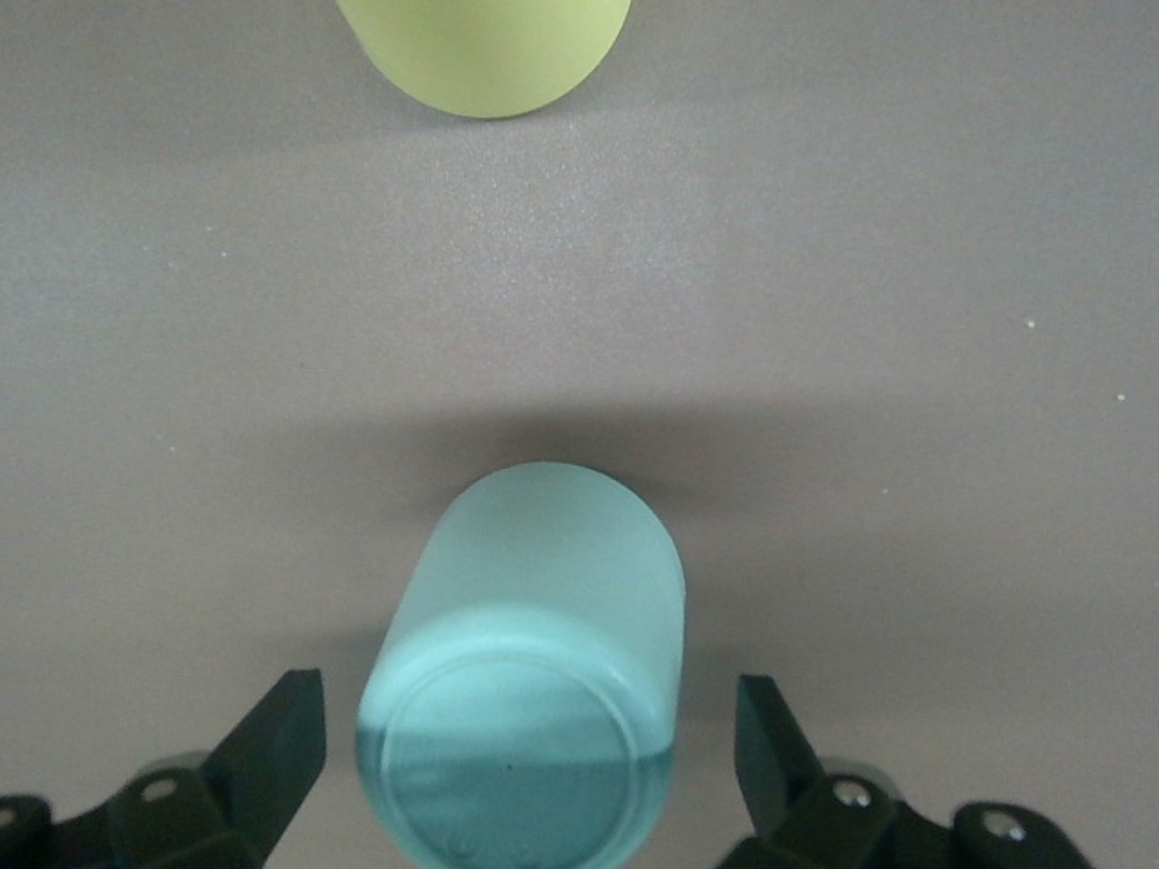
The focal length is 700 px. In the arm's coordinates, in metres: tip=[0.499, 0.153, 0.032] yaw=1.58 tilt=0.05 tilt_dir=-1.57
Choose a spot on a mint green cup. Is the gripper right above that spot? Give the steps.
Mint green cup: at (526, 672)
Spot straight below the gripper: (538, 692)
Error right in the image ≈ 0.003 m
Error up in the image ≈ 0.027 m
Image right, in the arm's axes = (cos(yaw), sin(yaw)) = (cos(1.58), sin(1.58)) = (-0.009, 1.000)
Image up, in the arm's axes = (-sin(yaw), cos(yaw)) = (-1.000, -0.009)
Move = error right × image right + error up × image up = 0.003 × (-0.009, 1.000) + 0.027 × (-1.000, -0.009) = (-0.027, 0.003) m
Goal = tip + move = (0.499, 0.153) + (-0.027, 0.003) = (0.472, 0.156) m
Distance to move = √((-0.027)² + 0.003²) = 0.027 m
Lined up (within 0.02 m)? 0.027 ≥ 0.02, so no
